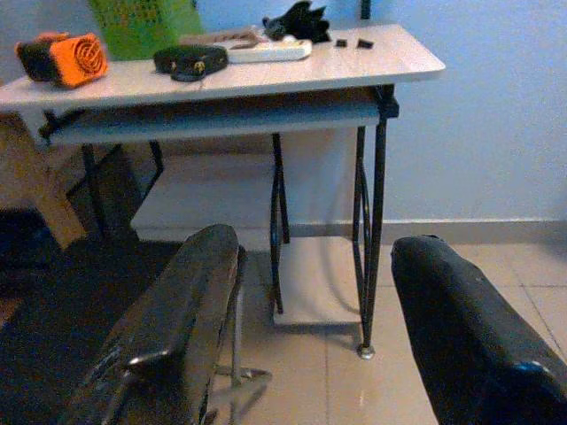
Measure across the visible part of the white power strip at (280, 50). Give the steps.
Physical size ≈ 13.5 cm
Opposite edges: (228, 54), (311, 49)
Apparent size = √((311 − 228)² + (54 − 49)²) = 83 px
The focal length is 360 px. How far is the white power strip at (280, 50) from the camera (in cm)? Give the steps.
Distance = focal length × physical size / apparent size = 360 × 13.5 / 83 = 58.6 cm
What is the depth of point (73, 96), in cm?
52.6
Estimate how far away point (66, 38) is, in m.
0.549
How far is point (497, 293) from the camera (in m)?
0.071
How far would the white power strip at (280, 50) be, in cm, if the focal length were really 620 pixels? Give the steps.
Distance = focal length × physical size / apparent size = 620 × 13.5 / 83 = 100.8 cm
